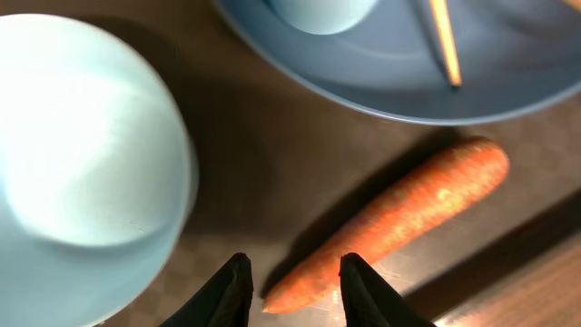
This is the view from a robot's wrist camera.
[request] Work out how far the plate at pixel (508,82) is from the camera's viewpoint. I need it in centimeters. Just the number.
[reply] 13.3
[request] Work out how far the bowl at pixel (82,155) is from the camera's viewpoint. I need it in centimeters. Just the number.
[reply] 15.2
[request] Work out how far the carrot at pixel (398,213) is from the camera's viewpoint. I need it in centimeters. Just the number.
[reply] 13.1
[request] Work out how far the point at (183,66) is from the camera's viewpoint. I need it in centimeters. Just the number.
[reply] 15.5
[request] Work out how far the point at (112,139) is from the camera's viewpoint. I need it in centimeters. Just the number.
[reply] 15.2
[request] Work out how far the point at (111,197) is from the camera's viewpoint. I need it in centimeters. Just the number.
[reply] 15.2
